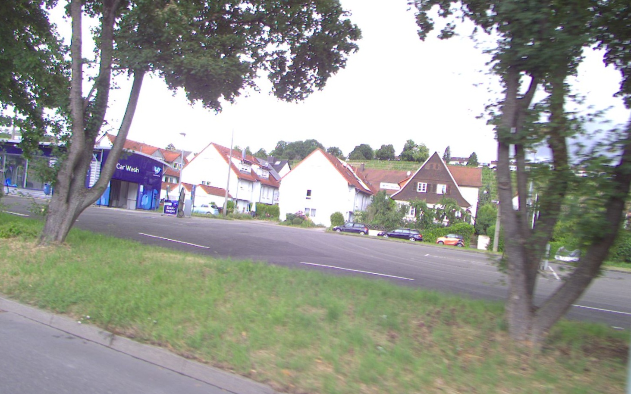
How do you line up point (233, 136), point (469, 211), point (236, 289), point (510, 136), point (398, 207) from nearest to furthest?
point (510, 136) < point (236, 289) < point (233, 136) < point (398, 207) < point (469, 211)

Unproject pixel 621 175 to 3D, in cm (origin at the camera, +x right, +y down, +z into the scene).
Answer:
(274, -18, 389)

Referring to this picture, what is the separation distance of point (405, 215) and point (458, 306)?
44777 millimetres

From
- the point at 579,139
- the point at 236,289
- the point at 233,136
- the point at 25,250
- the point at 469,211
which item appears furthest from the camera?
the point at 469,211

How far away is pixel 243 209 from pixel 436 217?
94.9 ft

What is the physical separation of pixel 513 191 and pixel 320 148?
5261cm

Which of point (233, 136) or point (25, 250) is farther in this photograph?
point (233, 136)

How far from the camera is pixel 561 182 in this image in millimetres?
4753

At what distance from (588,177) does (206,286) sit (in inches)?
190

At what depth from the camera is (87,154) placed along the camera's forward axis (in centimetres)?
851

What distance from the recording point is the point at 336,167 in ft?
183

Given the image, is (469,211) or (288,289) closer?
(288,289)

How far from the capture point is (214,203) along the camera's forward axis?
55.8 meters

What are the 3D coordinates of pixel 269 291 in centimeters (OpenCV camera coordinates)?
(-64, 127, 586)

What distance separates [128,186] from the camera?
35.2 meters

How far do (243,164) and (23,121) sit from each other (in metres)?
53.7

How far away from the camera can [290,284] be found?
6.47 m

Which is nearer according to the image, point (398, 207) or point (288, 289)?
point (288, 289)

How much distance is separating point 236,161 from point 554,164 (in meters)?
59.6

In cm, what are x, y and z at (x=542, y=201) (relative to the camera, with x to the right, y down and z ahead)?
(255, 6, 485)

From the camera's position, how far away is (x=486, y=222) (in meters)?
52.6

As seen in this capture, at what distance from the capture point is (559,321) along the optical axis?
14.8ft

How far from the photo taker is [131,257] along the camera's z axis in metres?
7.34
